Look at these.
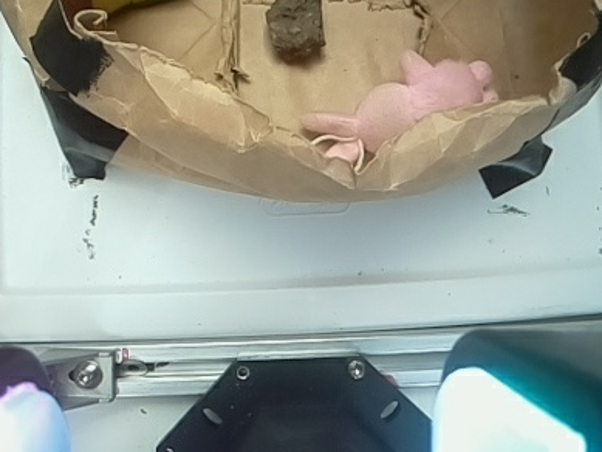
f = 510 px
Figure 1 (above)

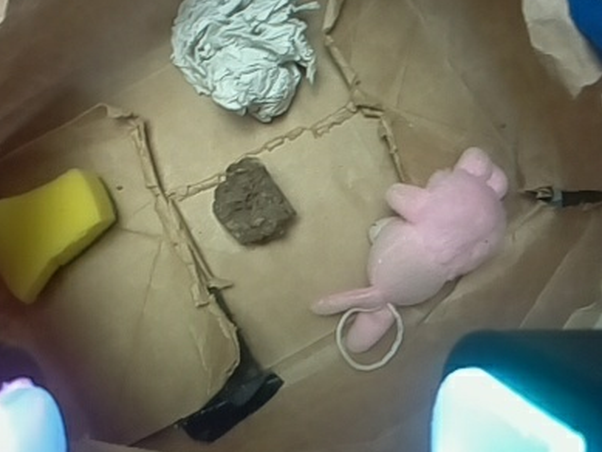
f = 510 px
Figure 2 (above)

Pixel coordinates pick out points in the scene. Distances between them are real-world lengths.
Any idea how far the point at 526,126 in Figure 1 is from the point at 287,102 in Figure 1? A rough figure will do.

0.14 metres.

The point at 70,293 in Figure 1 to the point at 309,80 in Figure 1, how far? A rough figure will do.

0.18 metres.

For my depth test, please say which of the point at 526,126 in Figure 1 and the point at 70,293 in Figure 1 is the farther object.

The point at 70,293 in Figure 1.

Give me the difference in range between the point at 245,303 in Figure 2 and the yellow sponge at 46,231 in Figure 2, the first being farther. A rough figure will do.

0.03 metres.

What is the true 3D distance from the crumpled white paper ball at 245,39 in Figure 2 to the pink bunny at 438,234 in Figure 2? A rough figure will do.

0.11 metres.

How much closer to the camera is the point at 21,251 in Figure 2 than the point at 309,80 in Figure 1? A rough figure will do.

0.08 metres.

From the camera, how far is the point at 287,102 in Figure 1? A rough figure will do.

0.28 metres.

